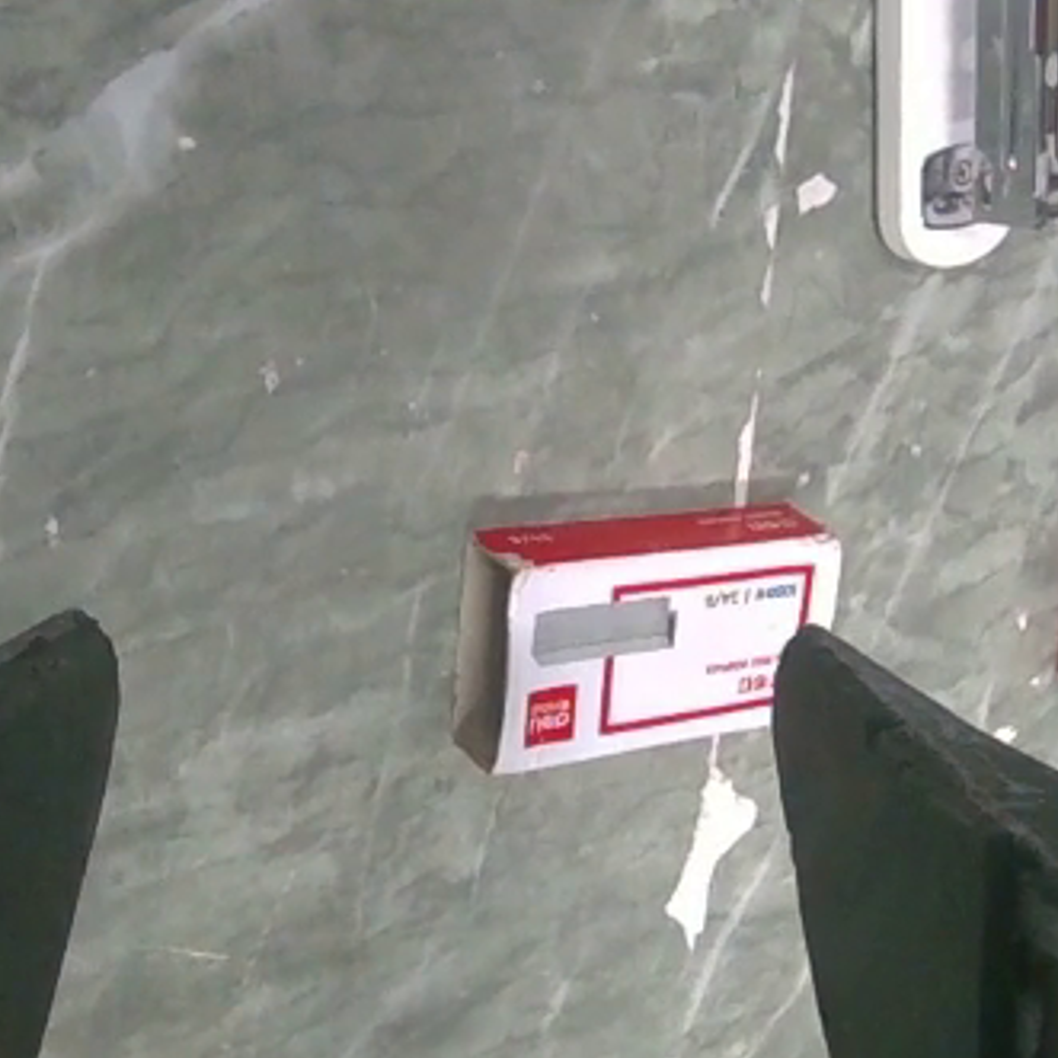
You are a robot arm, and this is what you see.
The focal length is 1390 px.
> Estimate the box near (634, 615)'s real width, not how big it looks in the image. Don't use digits.
Four centimetres
